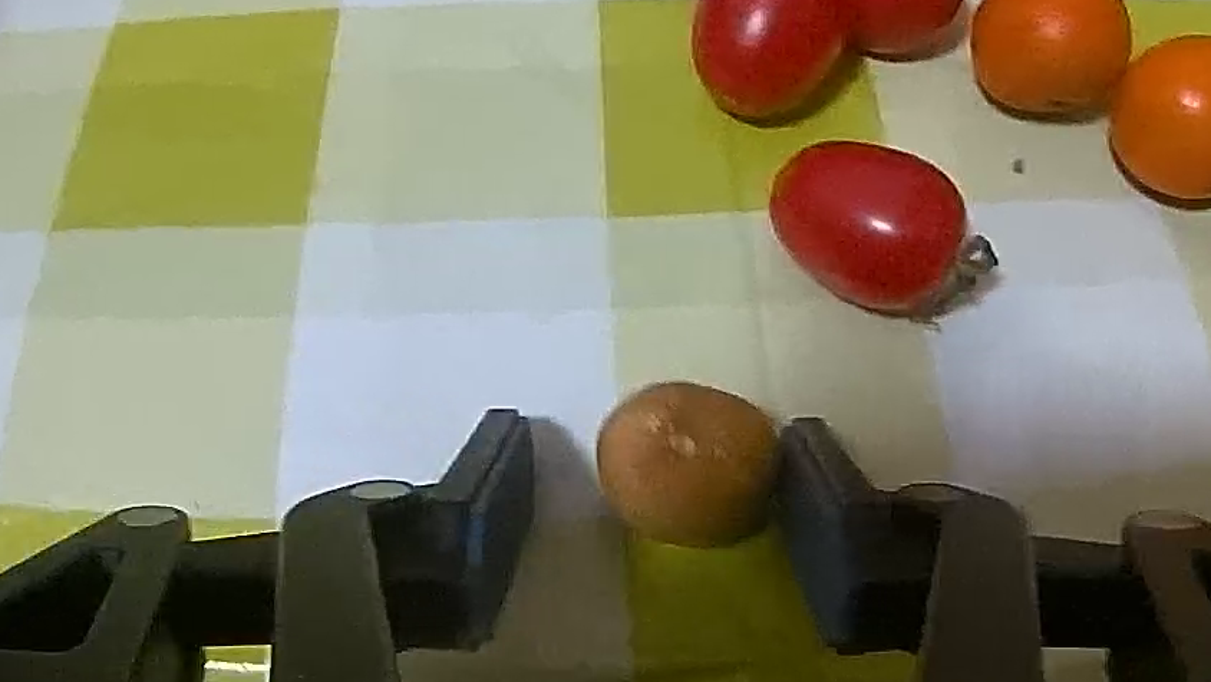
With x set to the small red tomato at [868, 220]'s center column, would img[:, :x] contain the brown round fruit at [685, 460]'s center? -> Yes
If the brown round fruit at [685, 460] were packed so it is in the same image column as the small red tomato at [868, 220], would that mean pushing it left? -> No
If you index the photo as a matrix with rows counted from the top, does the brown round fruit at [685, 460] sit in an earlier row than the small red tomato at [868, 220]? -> No
